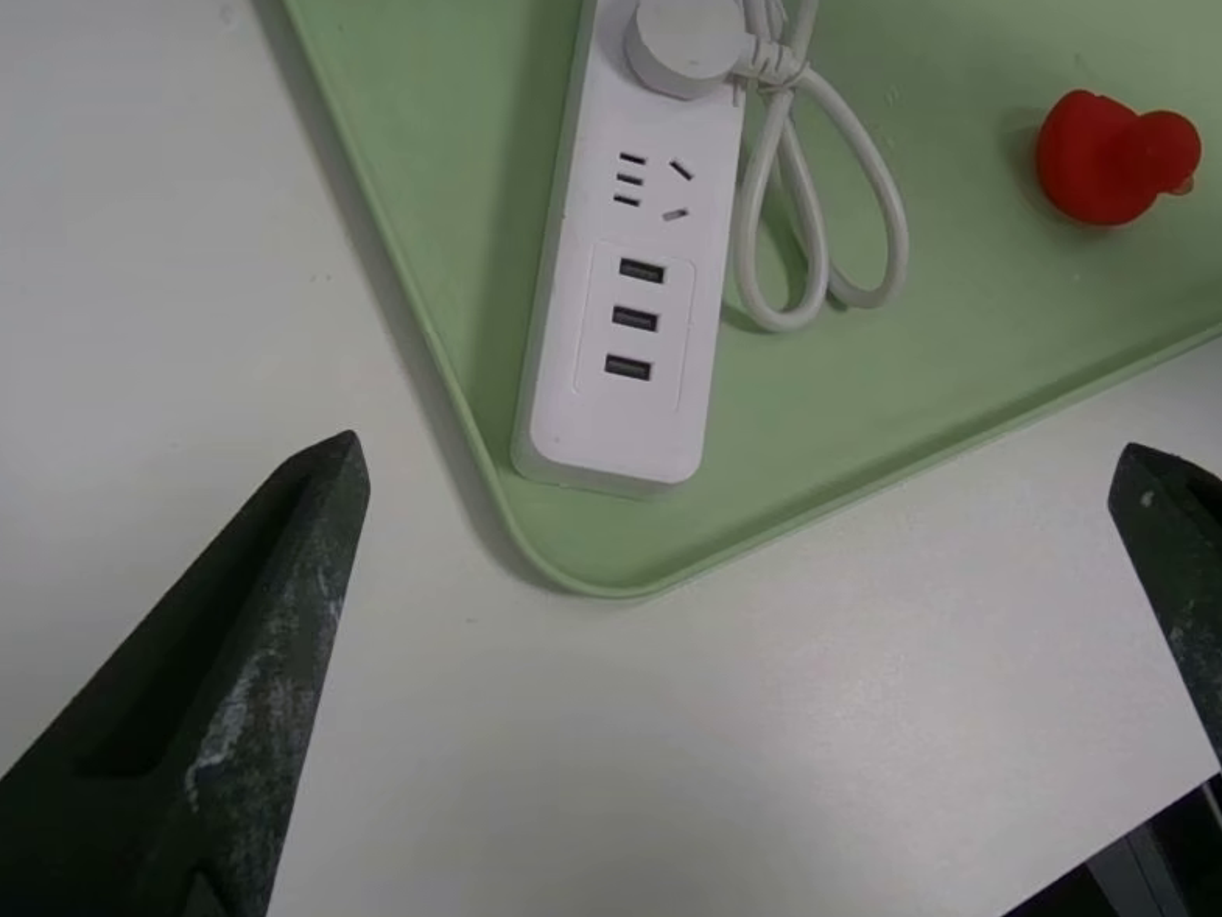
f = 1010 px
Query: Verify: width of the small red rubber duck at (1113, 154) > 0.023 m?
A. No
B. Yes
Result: B.
